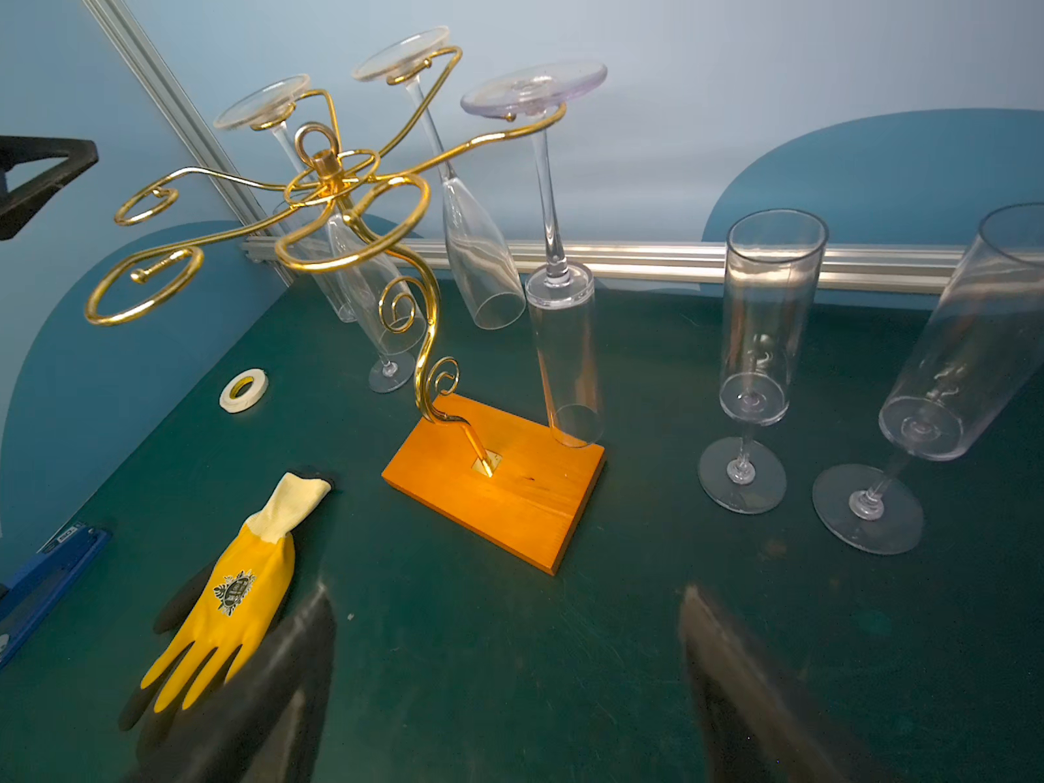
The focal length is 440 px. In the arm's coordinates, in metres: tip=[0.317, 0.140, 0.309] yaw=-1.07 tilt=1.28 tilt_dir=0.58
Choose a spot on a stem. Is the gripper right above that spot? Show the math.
Stem: pixel (557, 265)
Going straight down, the gripper lands at: (612, 778)
Gap right in the image ≈ 0.022 m (measured parallel to the ground, though from here the point appears left of the landing spot)
Gap up in the image ≈ 0.209 m
Image right, in the arm's axes = (cos(yaw), sin(yaw)) = (cos(-1.07), sin(-1.07)) = (0.480, -0.877)
Image up, in the arm's axes = (-sin(yaw), cos(yaw)) = (0.877, 0.480)
Move = gap right × image right + gap up × image up = 0.022 × (0.480, -0.877) + 0.209 × (0.877, 0.480) = (0.194, 0.081) m
Target = tip + move = (0.317, 0.140) + (0.194, 0.081) = (0.511, 0.221) m
Distance to move = √(0.194² + 0.081²) = 0.210 m
Lined up (within 0.02 m)? 0.210 ≥ 0.02, so no
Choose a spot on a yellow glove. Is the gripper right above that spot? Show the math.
Yellow glove: pixel (222, 631)
Going straight down, the gripper lands at: (612, 778)
Gap right in the image ≈ -0.340 m
Gap up in the image ≈ 0.098 m
Image right, in the arm's axes = (cos(yaw), sin(yaw)) = (cos(-1.07), sin(-1.07)) = (0.480, -0.877)
Image up, in the arm's axes = (-sin(yaw), cos(yaw)) = (0.877, 0.480)
Move = gap right × image right + gap up × image up = -0.340 × (0.480, -0.877) + 0.098 × (0.877, 0.480) = (-0.077, 0.345) m
Target = tip + move = (0.317, 0.140) + (-0.077, 0.345) = (0.240, 0.485) m
Distance to move = √((-0.077)² + 0.345²) = 0.353 m
Lined up (within 0.02 m)? 0.353 ≥ 0.02, so no
